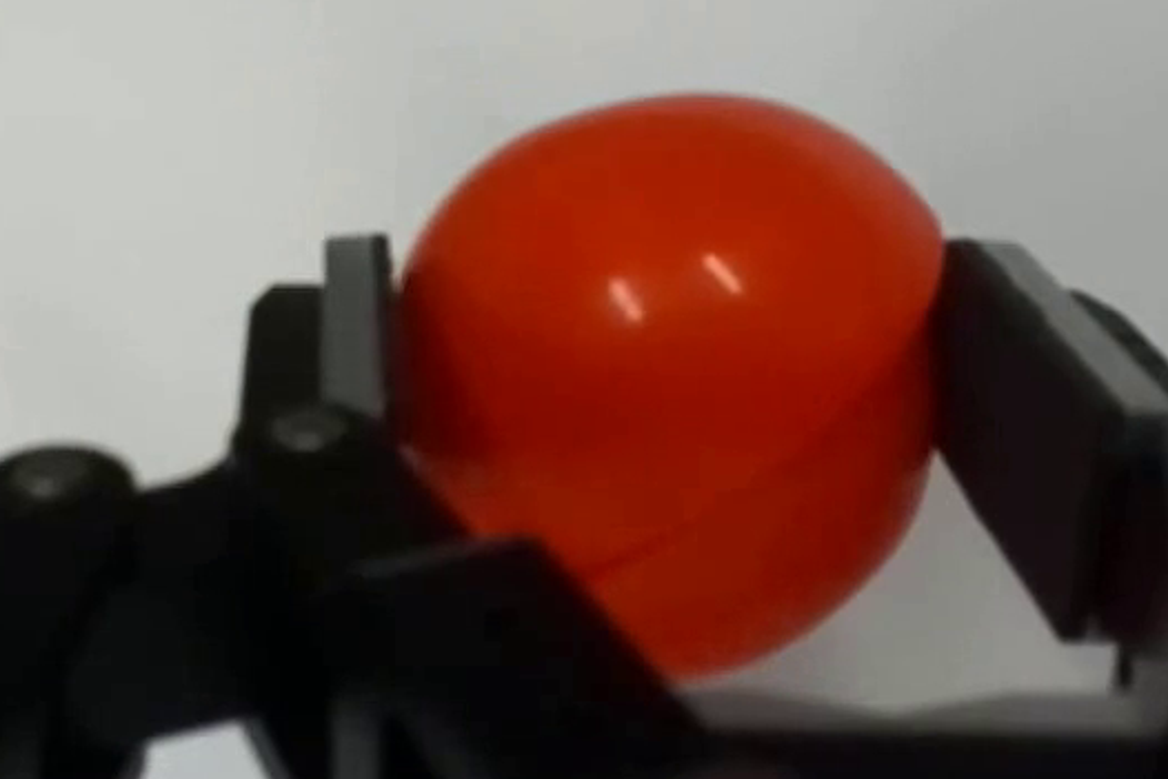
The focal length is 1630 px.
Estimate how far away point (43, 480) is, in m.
0.115
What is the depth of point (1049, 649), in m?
0.220
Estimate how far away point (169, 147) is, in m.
0.264
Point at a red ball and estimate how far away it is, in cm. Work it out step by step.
Location: (680, 351)
Edge pixels: (461, 182), (909, 520)
Apparent span = √((909 − 461)² + (520 − 182)²) = 561 px
Real span ≈ 5.5 cm
Depth = focal length × real span / apparent span = 1630 × 5.5 / 561 = 16.0 cm
